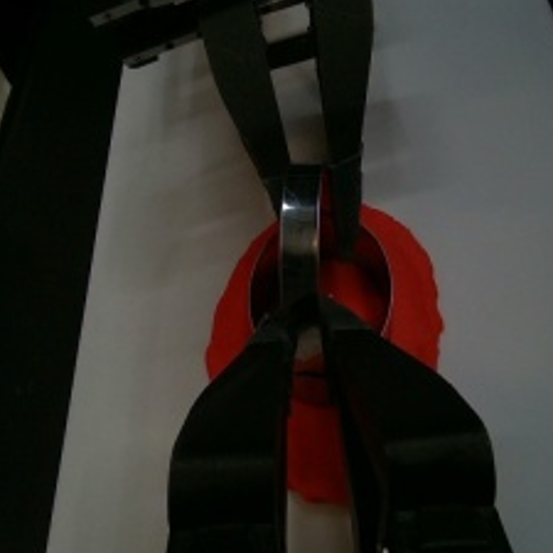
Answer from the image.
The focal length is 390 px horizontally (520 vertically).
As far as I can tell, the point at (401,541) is 6.8 cm from the camera.
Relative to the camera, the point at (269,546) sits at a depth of 6.8 cm.
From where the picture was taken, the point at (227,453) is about 7.2 cm away.
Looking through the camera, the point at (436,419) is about 7.5 cm away.
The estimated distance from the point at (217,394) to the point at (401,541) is 4.5 cm.
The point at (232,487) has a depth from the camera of 7.0 cm.
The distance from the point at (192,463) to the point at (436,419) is 4.8 cm.
